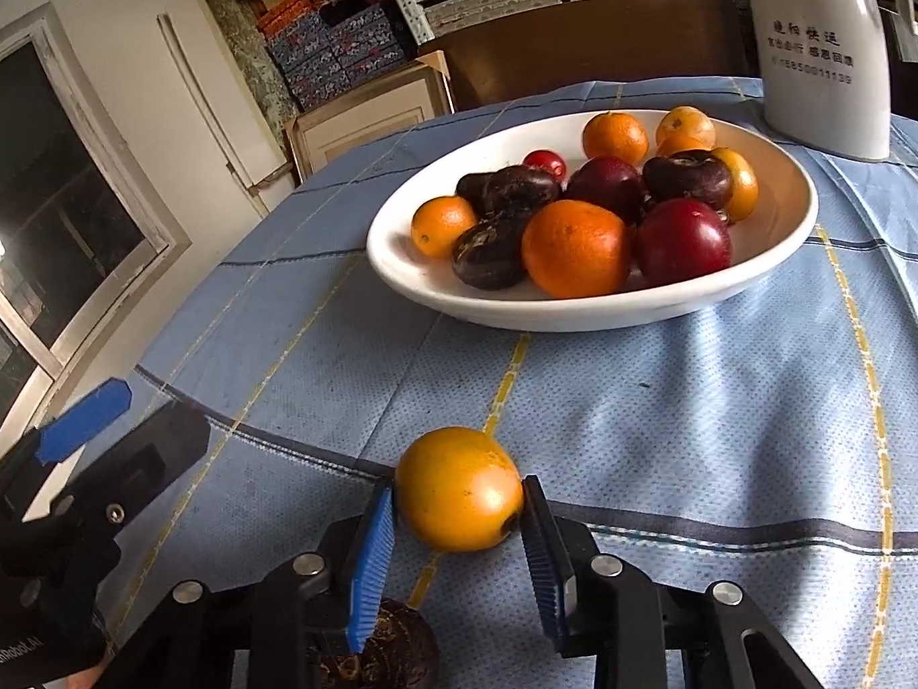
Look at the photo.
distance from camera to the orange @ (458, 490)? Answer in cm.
The camera is 10.3 cm from the orange @ (458, 490).

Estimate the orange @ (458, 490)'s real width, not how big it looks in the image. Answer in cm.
Best guess: 3.6 cm.

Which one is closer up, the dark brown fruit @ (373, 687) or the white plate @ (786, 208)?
The dark brown fruit is closest.

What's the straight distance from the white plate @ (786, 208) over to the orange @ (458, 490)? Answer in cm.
Close to 19.7 cm.

